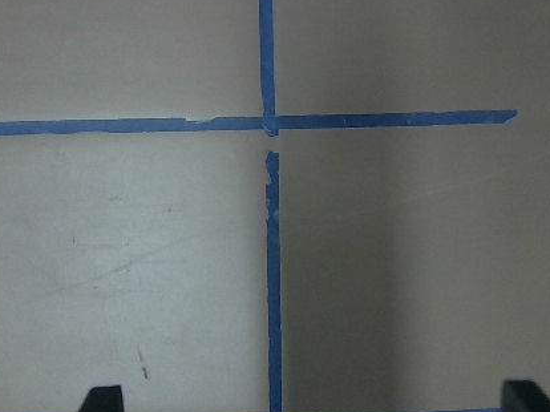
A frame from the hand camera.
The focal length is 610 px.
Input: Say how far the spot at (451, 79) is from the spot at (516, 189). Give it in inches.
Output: 3.9 in
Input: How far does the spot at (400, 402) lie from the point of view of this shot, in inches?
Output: 19.8 in
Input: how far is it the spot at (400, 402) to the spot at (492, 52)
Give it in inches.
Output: 11.1 in
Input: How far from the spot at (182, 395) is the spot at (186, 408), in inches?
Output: 0.5 in
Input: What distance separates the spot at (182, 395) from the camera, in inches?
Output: 19.5 in
